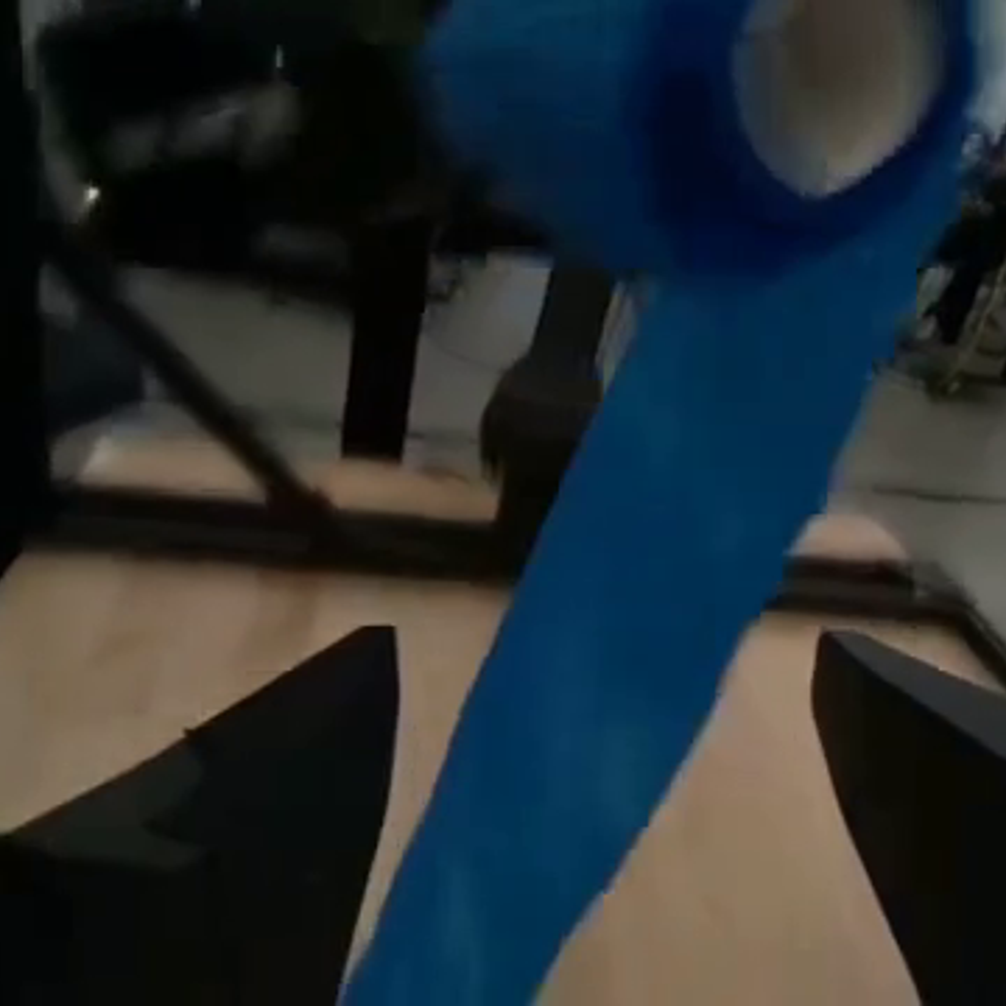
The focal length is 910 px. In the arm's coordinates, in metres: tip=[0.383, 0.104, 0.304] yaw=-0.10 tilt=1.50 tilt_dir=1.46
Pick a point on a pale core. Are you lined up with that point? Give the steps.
Pale core: pixel (845, 57)
Where the gripper would land if it went straight down: (609, 660)
Gap right in the image: about 0.012 m
Gap up in the image: about 0.009 m
Image right, in the arm's axes = (cos(yaw), sin(yaw)) = (cos(-0.10), sin(-0.10)) = (0.995, -0.100)
Image up, in the arm's axes = (-sin(yaw), cos(yaw)) = (0.100, 0.995)
Move = gap right * image right + gap up * image up = 0.012 * (0.995, -0.100) + 0.009 * (0.100, 0.995) = (0.013, 0.008) m
New position = tip + move = (0.383, 0.104) + (0.013, 0.008) = (0.396, 0.112) m
Distance to move = sqrt(0.013^2 + 0.008^2) = 0.015 m
Lined up (within 0.02 m)? 0.015 < 0.02, so yes
